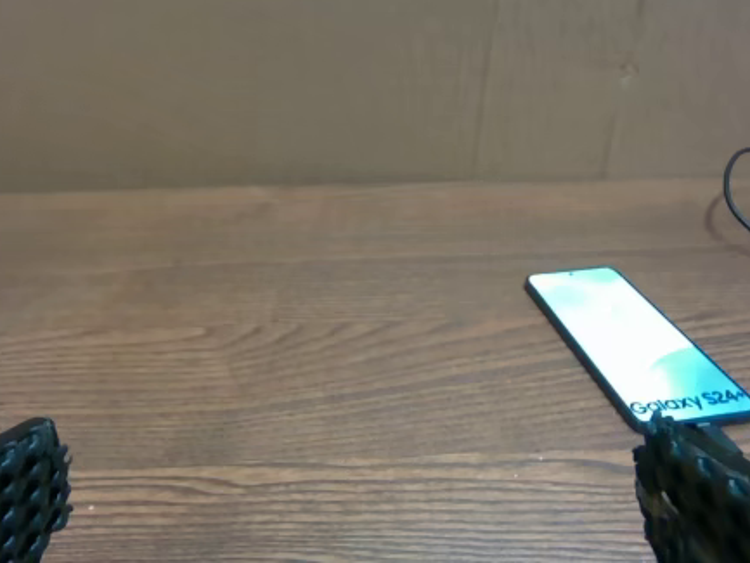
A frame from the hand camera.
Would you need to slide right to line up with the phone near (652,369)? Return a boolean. True
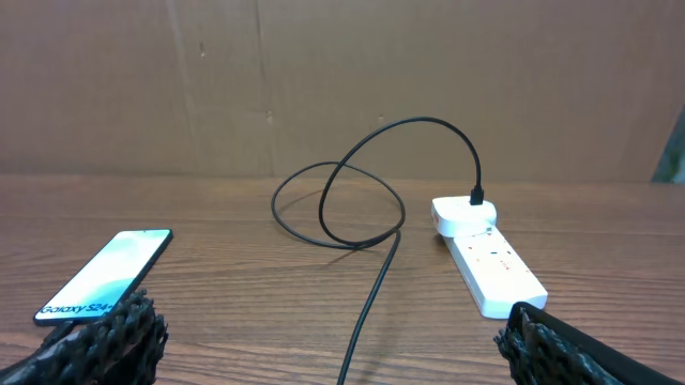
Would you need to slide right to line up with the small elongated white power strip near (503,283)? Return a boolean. True
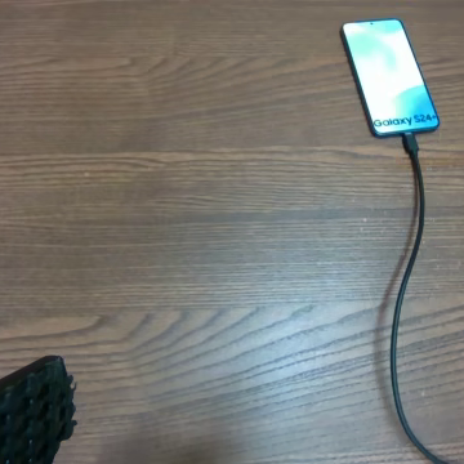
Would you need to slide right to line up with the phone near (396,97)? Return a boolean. True
